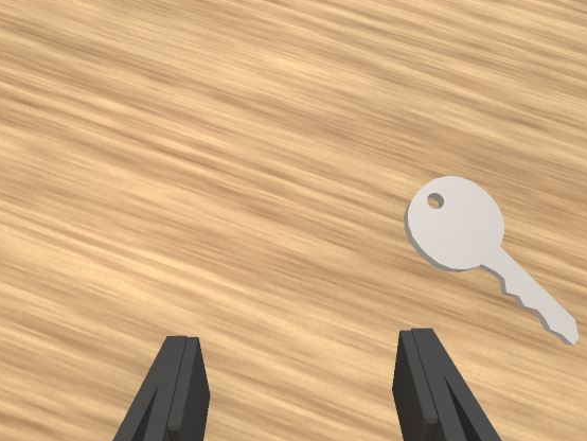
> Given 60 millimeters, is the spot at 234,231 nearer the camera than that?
no
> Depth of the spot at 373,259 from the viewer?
107 millimeters
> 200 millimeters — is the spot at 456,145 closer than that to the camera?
yes
